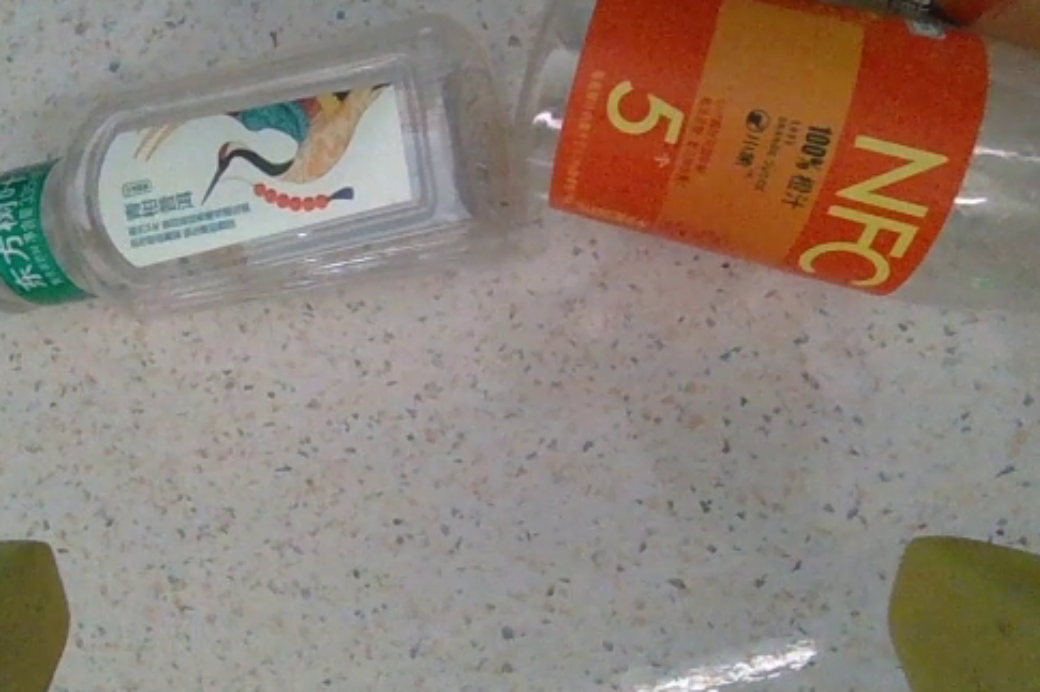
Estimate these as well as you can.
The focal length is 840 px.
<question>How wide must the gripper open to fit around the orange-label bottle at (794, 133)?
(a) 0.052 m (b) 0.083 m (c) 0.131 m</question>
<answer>a</answer>
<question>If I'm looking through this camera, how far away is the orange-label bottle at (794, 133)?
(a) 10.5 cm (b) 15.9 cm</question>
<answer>b</answer>
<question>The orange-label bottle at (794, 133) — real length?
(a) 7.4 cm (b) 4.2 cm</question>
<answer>a</answer>
